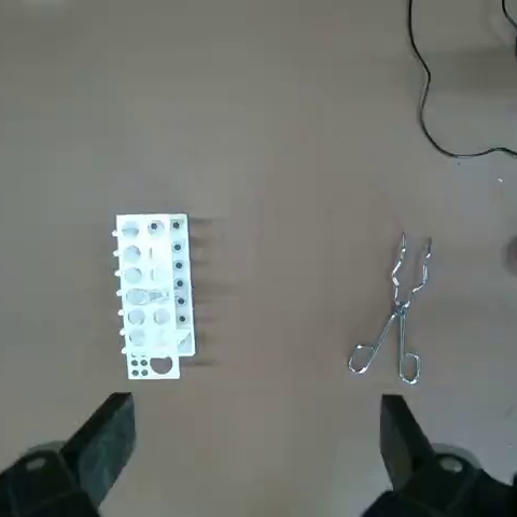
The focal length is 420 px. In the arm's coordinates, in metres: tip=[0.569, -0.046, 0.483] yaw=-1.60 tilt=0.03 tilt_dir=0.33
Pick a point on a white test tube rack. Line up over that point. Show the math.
White test tube rack: at (153, 296)
Where the gripper would land: (286, 267)
Gap right in the image ≈ -0.175 m
Gap up in the image ≈ -0.029 m
Image right, in the arm's axes = (cos(yaw), sin(yaw)) = (cos(-1.60), sin(-1.60)) = (-0.029, -1.000)
Image up, in the arm's axes = (-sin(yaw), cos(yaw)) = (1.000, -0.029)
Move = gap right × image right + gap up × image up = -0.175 × (-0.029, -1.000) + (-0.029) × (1.000, -0.029) = (-0.024, 0.176) m
New position = tip + move = (0.569, -0.046) + (-0.024, 0.176) = (0.545, 0.130) m
Length of the move = √((-0.024)² + 0.176²) = 0.178 m
Already lined up (within 0.02 m)? 0.178 ≥ 0.02, so no
